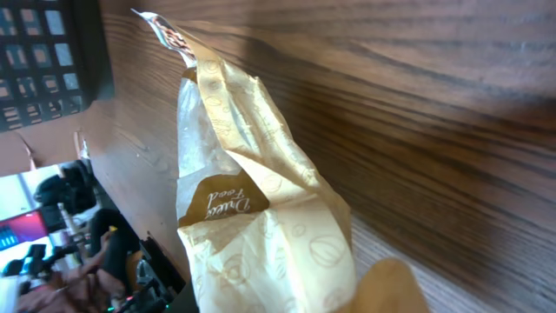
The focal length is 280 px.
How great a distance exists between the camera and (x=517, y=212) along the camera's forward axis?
10.1 cm

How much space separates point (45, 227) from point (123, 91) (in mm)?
3153

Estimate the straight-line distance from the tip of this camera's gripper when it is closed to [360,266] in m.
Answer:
0.088

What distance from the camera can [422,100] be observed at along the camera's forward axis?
11.4cm

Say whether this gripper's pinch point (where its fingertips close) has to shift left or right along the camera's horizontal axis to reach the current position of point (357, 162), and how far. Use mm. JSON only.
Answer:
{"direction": "right", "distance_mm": 42}

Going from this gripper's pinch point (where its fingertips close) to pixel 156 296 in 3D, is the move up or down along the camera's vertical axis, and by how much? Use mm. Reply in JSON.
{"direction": "down", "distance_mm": 176}

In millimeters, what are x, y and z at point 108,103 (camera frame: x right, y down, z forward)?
(-279, -87, 467)

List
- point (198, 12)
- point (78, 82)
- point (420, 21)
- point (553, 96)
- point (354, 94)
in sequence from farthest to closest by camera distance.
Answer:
point (78, 82) → point (198, 12) → point (354, 94) → point (420, 21) → point (553, 96)

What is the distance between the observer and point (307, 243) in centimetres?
6.9

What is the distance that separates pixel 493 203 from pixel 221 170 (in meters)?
0.102

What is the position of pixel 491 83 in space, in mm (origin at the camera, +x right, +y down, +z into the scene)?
(75, -25, 96)

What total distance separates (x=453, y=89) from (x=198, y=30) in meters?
0.182

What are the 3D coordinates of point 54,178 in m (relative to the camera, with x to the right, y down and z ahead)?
(-2.842, 0.300, 3.582)

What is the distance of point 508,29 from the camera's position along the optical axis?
90 mm

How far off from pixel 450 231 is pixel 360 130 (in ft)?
0.193

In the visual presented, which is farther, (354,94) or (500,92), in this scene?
(354,94)

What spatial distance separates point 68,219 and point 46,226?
0.586 ft

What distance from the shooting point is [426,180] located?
0.121 m

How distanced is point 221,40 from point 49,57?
0.277 m

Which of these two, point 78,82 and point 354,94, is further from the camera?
point 78,82

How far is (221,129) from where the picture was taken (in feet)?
0.318

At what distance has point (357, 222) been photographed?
15.5 centimetres

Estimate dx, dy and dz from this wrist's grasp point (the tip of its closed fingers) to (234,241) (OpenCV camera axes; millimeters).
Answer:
(-11, -11, -18)

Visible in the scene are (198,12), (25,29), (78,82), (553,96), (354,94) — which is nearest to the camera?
(553,96)

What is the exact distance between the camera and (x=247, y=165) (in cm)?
8.9

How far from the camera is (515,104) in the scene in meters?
0.093
